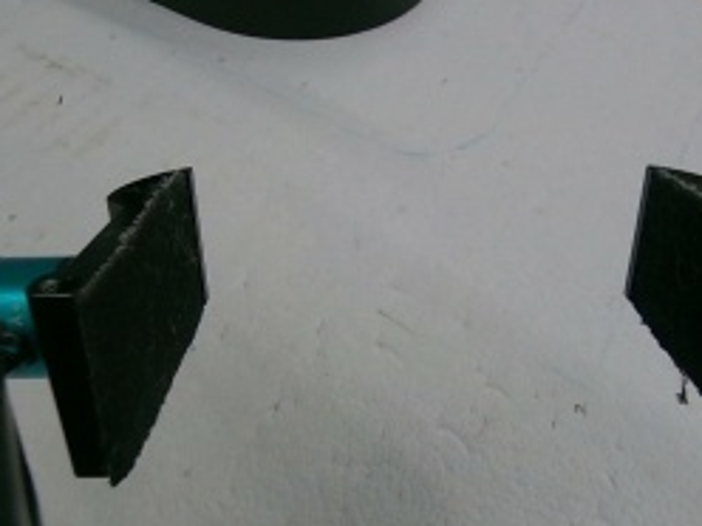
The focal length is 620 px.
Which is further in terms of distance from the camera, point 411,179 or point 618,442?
point 411,179

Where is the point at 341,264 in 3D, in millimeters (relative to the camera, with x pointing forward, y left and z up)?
(200, 3, 0)

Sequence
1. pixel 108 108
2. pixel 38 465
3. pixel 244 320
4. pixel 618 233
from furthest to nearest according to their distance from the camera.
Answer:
pixel 108 108 → pixel 618 233 → pixel 244 320 → pixel 38 465

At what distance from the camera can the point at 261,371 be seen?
0.579ft

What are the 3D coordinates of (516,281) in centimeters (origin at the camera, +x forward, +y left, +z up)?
(20.0, -5.4, -0.6)

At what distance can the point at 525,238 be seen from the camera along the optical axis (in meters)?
0.210

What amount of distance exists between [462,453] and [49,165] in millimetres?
169

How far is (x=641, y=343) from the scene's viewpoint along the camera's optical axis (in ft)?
0.617

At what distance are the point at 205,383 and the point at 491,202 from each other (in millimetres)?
116

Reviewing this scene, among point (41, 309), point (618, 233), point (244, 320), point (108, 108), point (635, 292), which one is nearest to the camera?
point (41, 309)

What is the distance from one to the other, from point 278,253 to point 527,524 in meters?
0.107

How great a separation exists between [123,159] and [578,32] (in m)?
0.215

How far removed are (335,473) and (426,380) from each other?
0.037 m

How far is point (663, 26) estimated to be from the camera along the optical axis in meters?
0.295

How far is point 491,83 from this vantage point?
260 millimetres

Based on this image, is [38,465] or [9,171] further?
[9,171]

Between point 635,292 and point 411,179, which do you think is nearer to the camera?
point 635,292

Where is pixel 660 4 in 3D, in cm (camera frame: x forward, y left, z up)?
(30.8, -16.1, 13.4)

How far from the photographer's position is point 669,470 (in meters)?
0.165

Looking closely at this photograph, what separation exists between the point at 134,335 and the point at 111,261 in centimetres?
1.2

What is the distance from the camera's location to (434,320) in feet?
0.621

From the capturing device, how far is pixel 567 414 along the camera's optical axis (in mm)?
173

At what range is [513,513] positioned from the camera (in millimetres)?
157
